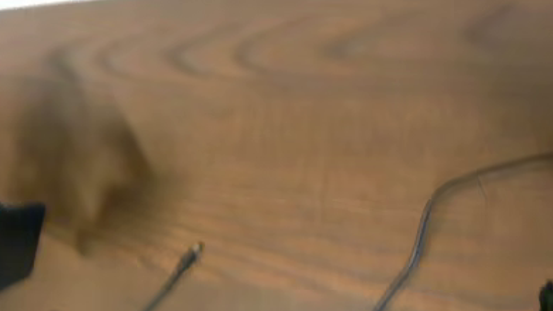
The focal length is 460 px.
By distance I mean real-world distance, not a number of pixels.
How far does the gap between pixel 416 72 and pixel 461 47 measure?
0.046 meters

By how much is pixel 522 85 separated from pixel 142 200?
38.1cm

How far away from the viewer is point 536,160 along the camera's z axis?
1.175ft

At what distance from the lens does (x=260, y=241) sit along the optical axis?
0.419 m

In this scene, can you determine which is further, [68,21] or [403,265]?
[68,21]

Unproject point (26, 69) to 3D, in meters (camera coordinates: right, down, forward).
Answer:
(-0.347, -0.118, 0.652)

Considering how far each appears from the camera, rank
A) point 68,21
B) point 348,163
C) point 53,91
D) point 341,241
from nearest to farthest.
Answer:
point 341,241, point 348,163, point 53,91, point 68,21

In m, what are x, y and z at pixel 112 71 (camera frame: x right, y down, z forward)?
(-0.204, -0.104, 0.585)

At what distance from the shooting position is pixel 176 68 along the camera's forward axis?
0.546 metres

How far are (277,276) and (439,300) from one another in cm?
13.6

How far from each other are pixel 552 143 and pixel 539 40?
0.099 m

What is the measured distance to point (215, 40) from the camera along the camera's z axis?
54.0 centimetres

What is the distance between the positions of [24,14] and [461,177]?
66.5 cm

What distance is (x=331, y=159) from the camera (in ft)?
1.395

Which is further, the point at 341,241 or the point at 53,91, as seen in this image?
the point at 53,91

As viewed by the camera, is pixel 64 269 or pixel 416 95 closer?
pixel 416 95

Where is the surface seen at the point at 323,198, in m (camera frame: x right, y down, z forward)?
(0.042, 0.039, 0.413)

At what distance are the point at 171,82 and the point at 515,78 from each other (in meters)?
0.359

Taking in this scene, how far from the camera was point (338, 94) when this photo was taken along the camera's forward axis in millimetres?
451

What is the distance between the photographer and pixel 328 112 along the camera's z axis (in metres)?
0.447

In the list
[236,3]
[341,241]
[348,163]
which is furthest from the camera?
[236,3]

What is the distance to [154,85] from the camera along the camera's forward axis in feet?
1.796

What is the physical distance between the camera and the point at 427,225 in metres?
0.369
